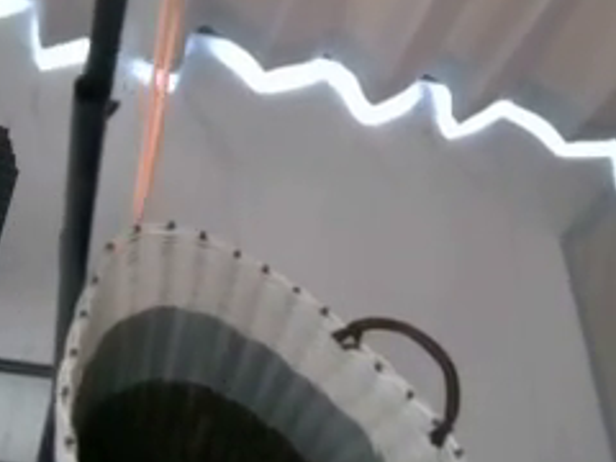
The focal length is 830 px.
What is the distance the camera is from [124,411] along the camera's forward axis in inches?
41.23

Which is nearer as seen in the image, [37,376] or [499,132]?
[37,376]

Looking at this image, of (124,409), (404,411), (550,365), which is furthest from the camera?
(550,365)

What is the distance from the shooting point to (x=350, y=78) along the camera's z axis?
1586mm

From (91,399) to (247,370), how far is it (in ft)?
0.618

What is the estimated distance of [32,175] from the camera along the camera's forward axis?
1328 millimetres

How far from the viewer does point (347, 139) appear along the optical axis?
1551mm

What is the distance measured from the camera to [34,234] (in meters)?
1.284

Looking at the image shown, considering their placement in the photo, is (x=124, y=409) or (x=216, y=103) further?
(x=216, y=103)

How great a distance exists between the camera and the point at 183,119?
145.9cm

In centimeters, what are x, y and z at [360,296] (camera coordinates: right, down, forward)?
(8.4, 10.7, 141.4)

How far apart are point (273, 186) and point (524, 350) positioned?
51.4 cm

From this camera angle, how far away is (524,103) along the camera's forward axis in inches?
64.27

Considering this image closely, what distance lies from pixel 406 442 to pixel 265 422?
243mm

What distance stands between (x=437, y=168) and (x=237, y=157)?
391mm

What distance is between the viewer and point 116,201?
1364 mm

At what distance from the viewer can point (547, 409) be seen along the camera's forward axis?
4.638ft

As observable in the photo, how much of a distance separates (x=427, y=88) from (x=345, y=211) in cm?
33.3

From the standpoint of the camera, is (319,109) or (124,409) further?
(319,109)

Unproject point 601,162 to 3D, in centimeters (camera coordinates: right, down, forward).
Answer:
(58.5, -13.9, 169.1)

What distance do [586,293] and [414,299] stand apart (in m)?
0.333

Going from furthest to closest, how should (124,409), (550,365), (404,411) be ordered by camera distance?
1. (550,365)
2. (124,409)
3. (404,411)

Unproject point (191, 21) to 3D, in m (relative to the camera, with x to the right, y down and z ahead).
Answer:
(-0.209, -0.371, 1.434)
